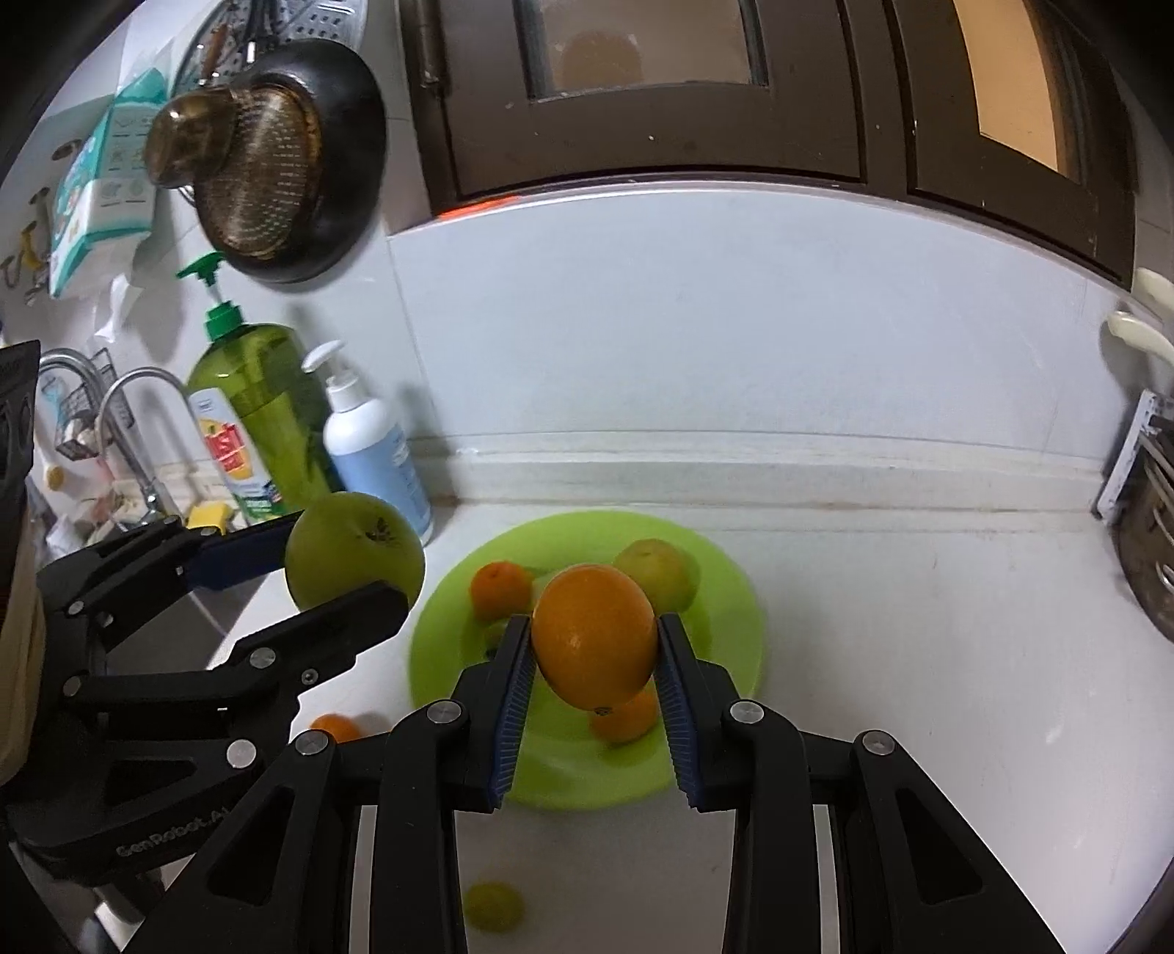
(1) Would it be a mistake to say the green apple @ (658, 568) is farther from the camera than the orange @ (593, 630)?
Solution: No.
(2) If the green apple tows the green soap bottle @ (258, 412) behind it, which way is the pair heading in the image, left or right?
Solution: Right.
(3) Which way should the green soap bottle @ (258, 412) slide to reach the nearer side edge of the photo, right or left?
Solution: Left.
